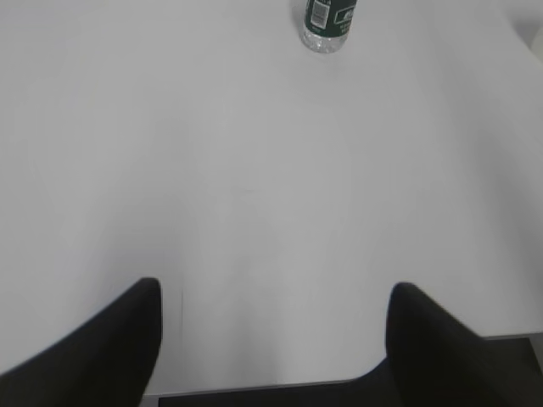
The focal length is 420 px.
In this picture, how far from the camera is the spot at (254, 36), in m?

0.548 m

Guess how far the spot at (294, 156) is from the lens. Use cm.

44.4 cm

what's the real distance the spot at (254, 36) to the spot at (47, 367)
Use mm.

527 mm

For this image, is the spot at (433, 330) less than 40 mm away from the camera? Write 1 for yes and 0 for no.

0

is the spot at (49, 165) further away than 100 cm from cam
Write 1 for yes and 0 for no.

0

